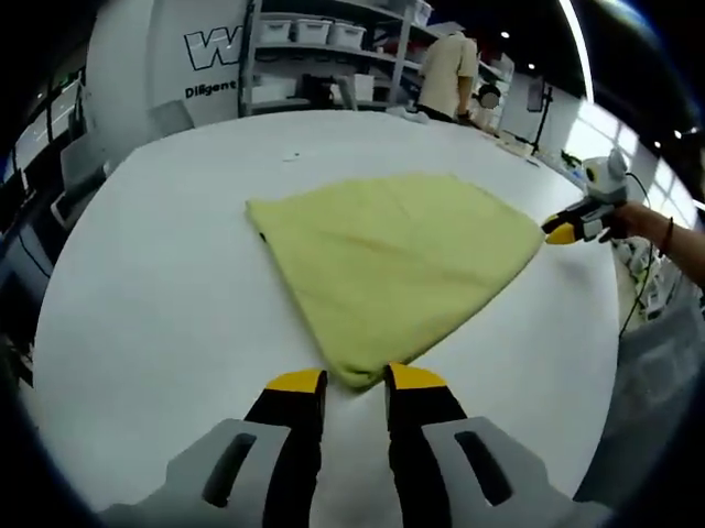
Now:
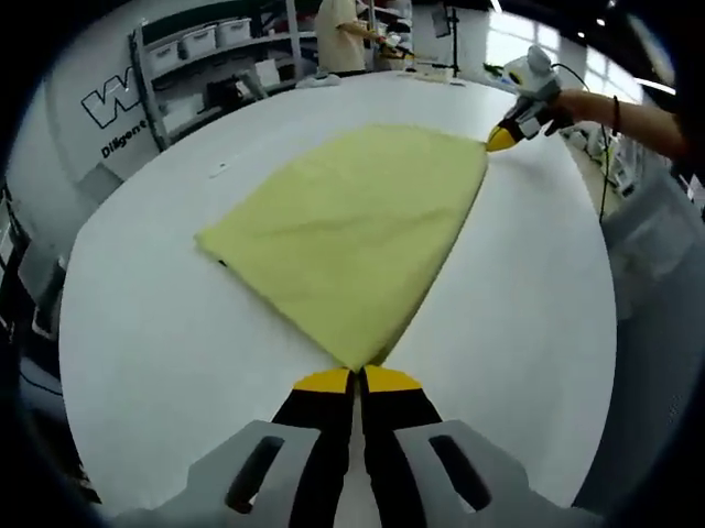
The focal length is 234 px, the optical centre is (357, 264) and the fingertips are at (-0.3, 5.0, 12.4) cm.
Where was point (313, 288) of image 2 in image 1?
[338, 296]
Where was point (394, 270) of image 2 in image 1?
[422, 312]
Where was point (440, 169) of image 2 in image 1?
[493, 238]
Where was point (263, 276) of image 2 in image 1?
[297, 266]
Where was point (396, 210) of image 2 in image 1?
[443, 260]
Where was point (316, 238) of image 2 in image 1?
[362, 255]
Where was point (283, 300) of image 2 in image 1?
[307, 296]
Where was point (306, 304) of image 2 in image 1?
[327, 308]
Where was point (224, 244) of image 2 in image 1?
[270, 221]
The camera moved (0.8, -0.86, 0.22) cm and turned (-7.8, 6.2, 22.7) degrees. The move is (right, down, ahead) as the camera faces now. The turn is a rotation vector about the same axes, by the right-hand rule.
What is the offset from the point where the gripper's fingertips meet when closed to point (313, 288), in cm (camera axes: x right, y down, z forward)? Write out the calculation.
Same point in image 1: (338, 296)
Lens distortion: small
Corrected for the turn = (338, 296) rotated by (7.8, -6.2, -22.7) degrees = (321, 275)
Disparity in y = 275 - 288 = -13 px
Pixels from centre = 275 - 264 = 11 px
Depth = (focal length * move down - pixels from centre * move ahead) / disparity = (234 * (-0.86) - 11 * 0.22) / (-13) = (-201.24 - 2.42) / (-13) = -203.66 / (-13) = 15.7 cm
Right of the camera = (x - centre x) * depth / focal length = (313 - 357) * 15.7 / 234 = -3.0 cm
Down from the camera = (y - centre y) * depth / focal length = (288 - 264) * 15.7 / 234 = 1.6 cm
Offset = (right, down, depth) - fingertips = (-3.0, 1.6, 15.7) - (-0.3, 5.0, 12.4) = (-2.7, -3.4, 3.3) cm
Between the fingers? no
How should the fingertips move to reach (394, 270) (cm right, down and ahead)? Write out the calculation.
Same point in image 1: (422, 312)
Lens distortion: small
Corrected for the turn = (422, 312) rotated by (7.8, -6.2, -22.7) degrees = (402, 257)
Disparity in y = 257 - 270 = -13 px
Pixels from centre = 257 - 264 = -7 px
Depth = (focal length * move down - pixels from centre * move ahead) / disparity = (234 * (-0.86) - (-7) * 0.22) / (-13) = (-201.24 - (-1.54)) / (-13) = -199.7 / (-13) = 15.4 cm
Right of the camera = (x - centre x) * depth / focal length = (394 - 357) * 15.4 / 234 = 2.4 cm
Down from the camera = (y - centre y) * depth / focal length = (270 - 264) * 15.4 / 234 = 0.4 cm
Offset = (right, down, depth) - fingertips = (2.4, 0.4, 15.4) - (-0.3, 5.0, 12.4) = (2.7, -4.6, 3.0) cm
Between the fingers? no
